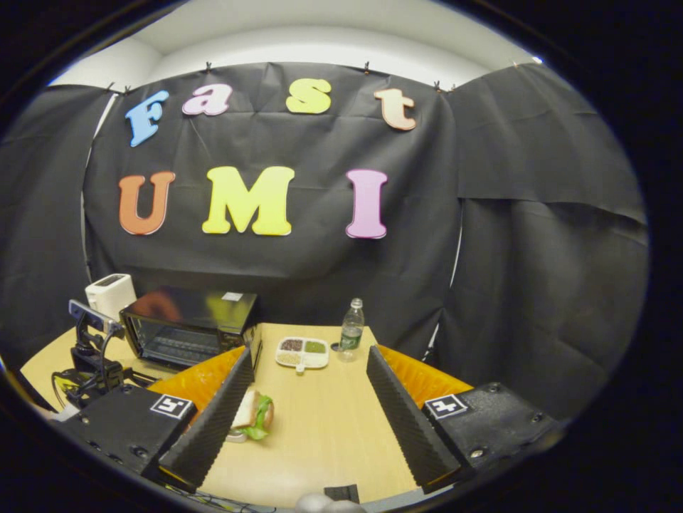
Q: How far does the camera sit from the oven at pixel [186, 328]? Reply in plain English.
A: The scene depth at the oven at pixel [186, 328] is 38.6 centimetres.
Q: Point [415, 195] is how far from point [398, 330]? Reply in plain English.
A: Going straight from point [398, 330] to point [415, 195] covers 65.8 centimetres.
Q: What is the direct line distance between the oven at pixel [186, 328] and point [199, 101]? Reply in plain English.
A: Straight-line distance, the oven at pixel [186, 328] to point [199, 101]: 101.3 centimetres.
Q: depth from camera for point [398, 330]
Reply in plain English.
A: The distance between the lens and point [398, 330] is 96.2 centimetres.
